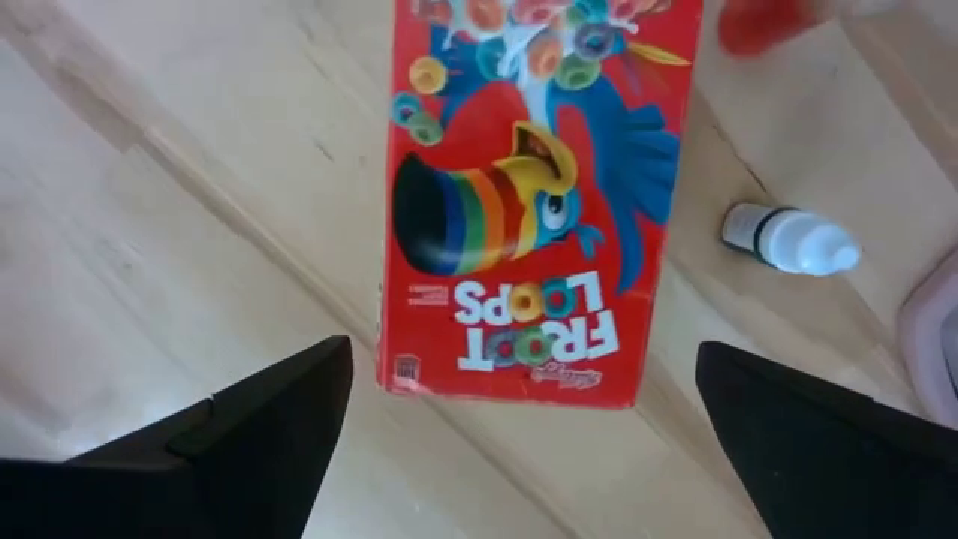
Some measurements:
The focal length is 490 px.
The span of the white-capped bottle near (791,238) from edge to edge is 0.7 inches.
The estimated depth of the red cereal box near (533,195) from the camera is 4.8 inches.
